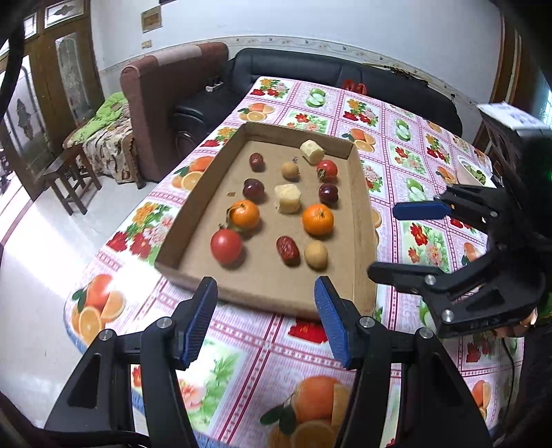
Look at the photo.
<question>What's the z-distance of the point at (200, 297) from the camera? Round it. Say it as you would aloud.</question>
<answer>four inches</answer>
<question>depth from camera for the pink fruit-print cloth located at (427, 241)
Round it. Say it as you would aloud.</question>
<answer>ten inches</answer>
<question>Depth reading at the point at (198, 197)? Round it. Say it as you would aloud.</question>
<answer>ten inches</answer>
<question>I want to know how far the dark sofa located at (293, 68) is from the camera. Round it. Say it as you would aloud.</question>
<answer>forty-seven inches</answer>
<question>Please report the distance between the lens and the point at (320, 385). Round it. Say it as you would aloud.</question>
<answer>six inches</answer>
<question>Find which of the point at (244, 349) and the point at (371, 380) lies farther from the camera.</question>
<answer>the point at (244, 349)</answer>
